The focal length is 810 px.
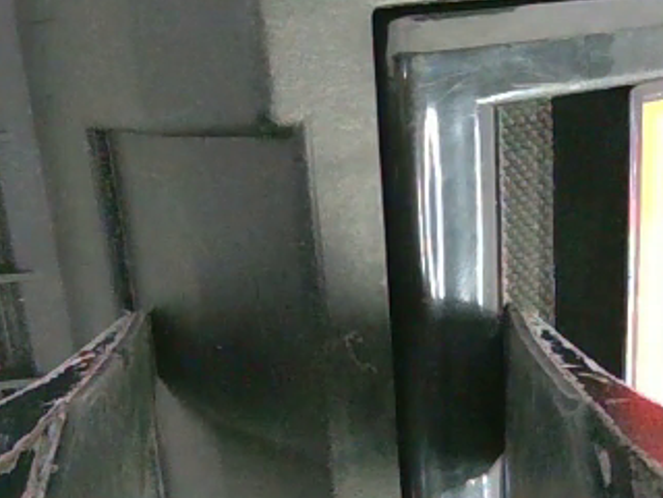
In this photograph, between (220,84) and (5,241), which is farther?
(5,241)

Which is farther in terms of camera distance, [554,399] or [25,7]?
[25,7]

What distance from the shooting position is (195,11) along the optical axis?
0.115 metres

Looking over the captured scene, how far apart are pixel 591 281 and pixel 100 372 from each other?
9.5 cm

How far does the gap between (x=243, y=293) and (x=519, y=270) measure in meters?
0.056

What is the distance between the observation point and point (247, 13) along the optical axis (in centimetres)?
10.8

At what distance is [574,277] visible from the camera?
16.1 cm

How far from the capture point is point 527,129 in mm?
149

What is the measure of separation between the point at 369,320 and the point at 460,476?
35 millimetres

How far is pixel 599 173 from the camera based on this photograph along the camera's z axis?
0.152m

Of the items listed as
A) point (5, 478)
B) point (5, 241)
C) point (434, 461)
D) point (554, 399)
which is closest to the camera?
point (5, 478)

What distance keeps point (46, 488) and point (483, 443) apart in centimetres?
7.8

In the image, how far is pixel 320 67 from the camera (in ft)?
0.370

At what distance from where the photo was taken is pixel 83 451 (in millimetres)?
101

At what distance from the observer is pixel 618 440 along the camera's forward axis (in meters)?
0.089

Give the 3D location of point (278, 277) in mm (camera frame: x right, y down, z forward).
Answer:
(-8, 4, 122)

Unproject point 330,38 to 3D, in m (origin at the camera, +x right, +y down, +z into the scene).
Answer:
(0.000, -0.029, 0.113)

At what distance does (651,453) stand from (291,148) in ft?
0.198

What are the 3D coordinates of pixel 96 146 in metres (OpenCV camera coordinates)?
(-0.042, -0.018, 0.144)

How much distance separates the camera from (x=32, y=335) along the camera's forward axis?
0.606ft

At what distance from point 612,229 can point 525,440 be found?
0.049m

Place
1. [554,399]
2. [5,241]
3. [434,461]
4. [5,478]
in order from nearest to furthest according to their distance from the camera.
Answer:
[5,478]
[554,399]
[434,461]
[5,241]

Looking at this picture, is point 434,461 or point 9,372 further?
point 9,372
